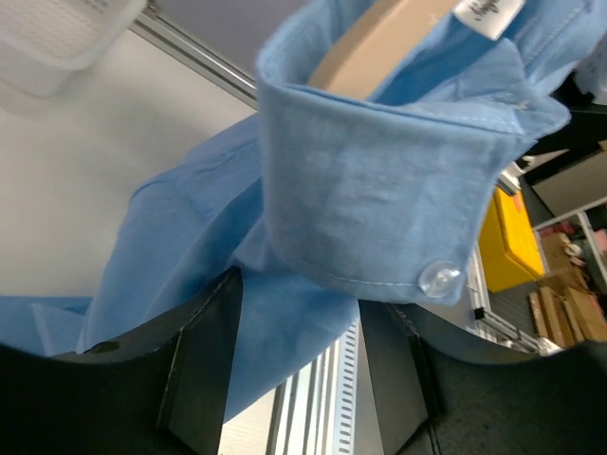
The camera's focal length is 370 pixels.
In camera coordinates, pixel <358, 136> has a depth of 0.091 metres.
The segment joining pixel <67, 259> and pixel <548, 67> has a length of 0.459 metres.
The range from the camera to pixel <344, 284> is 0.109 metres.
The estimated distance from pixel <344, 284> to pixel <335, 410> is 0.484 metres.
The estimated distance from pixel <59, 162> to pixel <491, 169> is 0.501 metres.
